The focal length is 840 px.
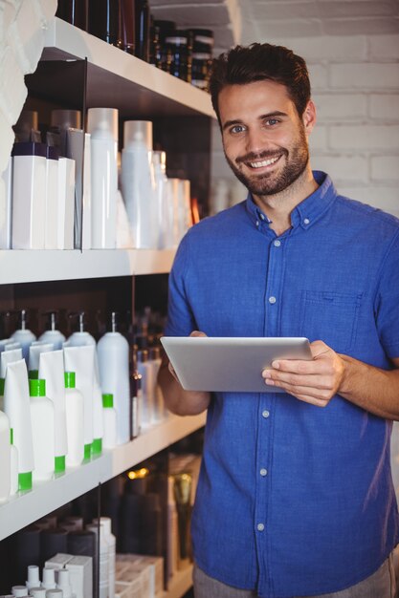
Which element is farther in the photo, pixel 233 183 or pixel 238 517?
pixel 233 183

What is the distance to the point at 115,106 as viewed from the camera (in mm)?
2488

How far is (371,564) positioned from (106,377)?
0.77m

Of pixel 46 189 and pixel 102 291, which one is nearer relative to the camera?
pixel 46 189

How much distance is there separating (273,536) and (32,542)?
601 millimetres

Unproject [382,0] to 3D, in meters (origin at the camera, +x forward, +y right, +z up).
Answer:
(2.78, 0.61, 0.99)

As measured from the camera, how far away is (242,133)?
6.28ft

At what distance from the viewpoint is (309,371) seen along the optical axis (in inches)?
62.2

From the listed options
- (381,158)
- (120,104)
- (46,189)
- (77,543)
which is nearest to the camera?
(46,189)

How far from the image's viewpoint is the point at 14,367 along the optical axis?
63.7 inches

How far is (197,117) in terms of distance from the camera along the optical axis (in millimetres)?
2816

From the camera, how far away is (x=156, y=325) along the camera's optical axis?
8.74ft

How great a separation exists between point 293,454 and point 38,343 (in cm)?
61

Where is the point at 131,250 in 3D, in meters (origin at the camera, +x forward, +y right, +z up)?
(2.16, -0.18, 0.12)

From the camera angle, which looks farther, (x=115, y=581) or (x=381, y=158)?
(x=381, y=158)

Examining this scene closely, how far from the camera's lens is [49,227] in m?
1.73

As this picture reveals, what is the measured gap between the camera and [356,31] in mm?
2928

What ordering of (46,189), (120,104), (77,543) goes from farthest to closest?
(120,104)
(77,543)
(46,189)

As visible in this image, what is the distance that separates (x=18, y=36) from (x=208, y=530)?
1.13 m

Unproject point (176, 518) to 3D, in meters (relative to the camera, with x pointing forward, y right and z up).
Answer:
(2.75, -0.08, -0.72)

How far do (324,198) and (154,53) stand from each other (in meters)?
0.86

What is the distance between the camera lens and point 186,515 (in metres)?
2.84

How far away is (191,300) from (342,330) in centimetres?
39
